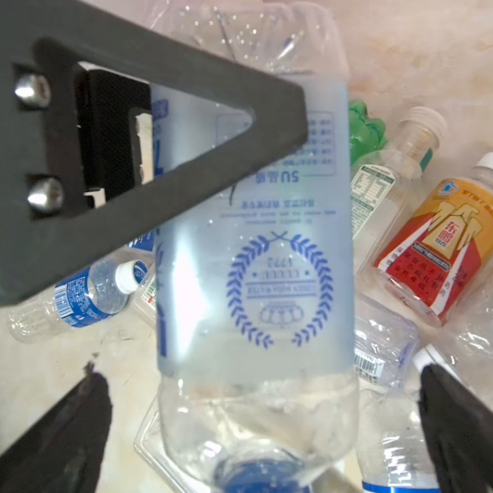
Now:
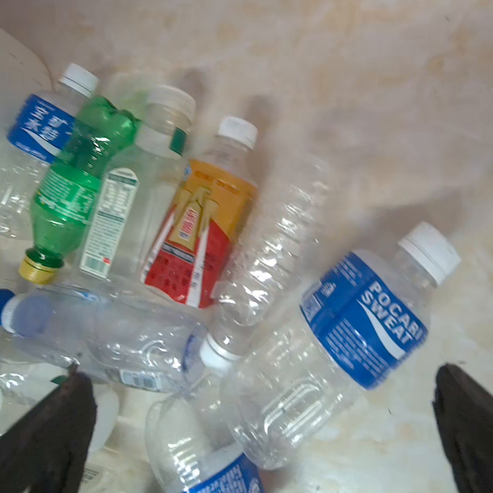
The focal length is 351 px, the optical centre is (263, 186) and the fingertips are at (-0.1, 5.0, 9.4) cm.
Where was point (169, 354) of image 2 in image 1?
[392, 347]
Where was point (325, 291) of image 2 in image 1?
out of view
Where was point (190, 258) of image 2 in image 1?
[445, 266]
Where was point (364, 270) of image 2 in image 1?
out of view
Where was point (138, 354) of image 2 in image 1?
[363, 336]
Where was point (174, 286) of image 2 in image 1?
[422, 286]
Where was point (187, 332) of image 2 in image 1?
[409, 335]
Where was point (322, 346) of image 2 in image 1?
out of view
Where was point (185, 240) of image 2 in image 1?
[442, 248]
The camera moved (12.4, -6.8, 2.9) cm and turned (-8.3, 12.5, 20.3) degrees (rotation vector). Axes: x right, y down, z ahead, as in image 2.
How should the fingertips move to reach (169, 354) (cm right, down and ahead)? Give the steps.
Same point in image 1: (392, 347)
Lens distortion: small
Without the rotation = (392, 347) rotated by (8.3, -12.5, -20.3) degrees = (342, 246)
Disparity in x = 342 - 169 = 173 px
Pixels from centre = 342 - 263 = 79 px
Depth = (focal length × move right - pixels from centre × move ahead) / disparity = (351 × 12.4 - 79 × 2.9) / 173 = (4352.4 - 229.1) / 173 = 4123.3 / 173 = 23.8 cm
Right of the camera ≈ -6.4 cm
Down from the camera ≈ 10.7 cm
From the fingertips = (right, down, depth) - fingertips = (-6.4, 10.7, 23.8) - (-0.1, 5.0, 9.4) = (-6.3, 5.7, 14.4) cm
Between the fingers? no
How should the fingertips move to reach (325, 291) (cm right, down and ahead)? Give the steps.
Same point in image 1: out of view, so can't triangulate
Depth ≈ 20.6 cm
Right of the camera ≈ 3.7 cm
Down from the camera ≈ 5.8 cm
From the fingertips = (right, down, depth) - fingertips = (3.7, 5.8, 20.6) - (-0.1, 5.0, 9.4) = (3.8, 0.8, 11.2) cm
Between the fingers? no
